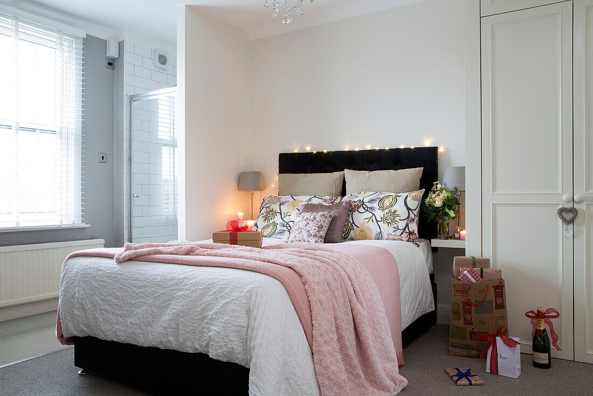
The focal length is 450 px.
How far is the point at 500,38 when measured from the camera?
2.95 m

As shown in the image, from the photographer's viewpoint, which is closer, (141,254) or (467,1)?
(141,254)

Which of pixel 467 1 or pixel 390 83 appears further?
pixel 390 83

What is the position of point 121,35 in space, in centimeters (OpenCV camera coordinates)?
(-188, -175, 486)

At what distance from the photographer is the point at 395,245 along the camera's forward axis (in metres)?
3.09

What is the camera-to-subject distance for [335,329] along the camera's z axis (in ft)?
6.62

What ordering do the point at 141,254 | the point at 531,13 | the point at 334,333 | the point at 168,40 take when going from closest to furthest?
the point at 334,333 → the point at 141,254 → the point at 531,13 → the point at 168,40

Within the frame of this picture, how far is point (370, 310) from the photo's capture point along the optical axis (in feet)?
7.47

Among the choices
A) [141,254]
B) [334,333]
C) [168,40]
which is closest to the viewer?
[334,333]

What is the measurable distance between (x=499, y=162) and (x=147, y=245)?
2.26 m

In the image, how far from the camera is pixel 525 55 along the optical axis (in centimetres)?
288

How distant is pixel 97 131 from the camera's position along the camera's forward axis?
470 centimetres

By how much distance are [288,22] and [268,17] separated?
6.23ft

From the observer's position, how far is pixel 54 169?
14.2 feet

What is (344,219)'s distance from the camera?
3.46 meters

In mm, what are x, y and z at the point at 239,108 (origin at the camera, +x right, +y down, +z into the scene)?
(-594, -935, 4727)

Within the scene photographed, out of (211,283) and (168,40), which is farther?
(168,40)

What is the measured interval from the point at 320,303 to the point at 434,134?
2312mm

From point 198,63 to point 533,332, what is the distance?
346cm

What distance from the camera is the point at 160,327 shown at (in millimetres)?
2129

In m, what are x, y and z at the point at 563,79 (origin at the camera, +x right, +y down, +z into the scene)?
(1.64, -0.73, 2.77)

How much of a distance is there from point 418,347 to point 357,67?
2.52m

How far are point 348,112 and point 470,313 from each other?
7.09ft
